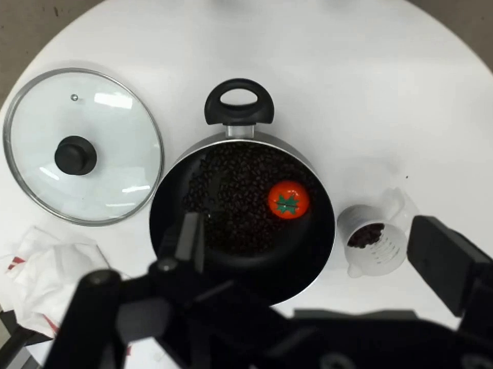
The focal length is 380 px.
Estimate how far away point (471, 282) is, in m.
0.12
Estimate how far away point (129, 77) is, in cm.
55.4
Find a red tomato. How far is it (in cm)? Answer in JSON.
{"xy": [288, 200], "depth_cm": 54.4}
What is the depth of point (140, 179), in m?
0.60
